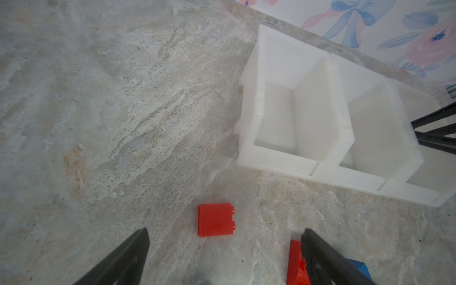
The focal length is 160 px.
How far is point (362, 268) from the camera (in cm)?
19.2
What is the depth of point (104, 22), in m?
0.250
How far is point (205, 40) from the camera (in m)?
0.296
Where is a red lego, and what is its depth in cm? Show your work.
Position in the image: (216, 224)
Edges: (198, 220), (232, 219)
Apparent span = sqrt((232 - 198)**2 + (220 - 219)**2) = 34 px
Physical span ~ 3.9 cm
Distance from the camera = focal length * physical span / apparent span = 160 * 3.9 / 34 = 18.4 cm
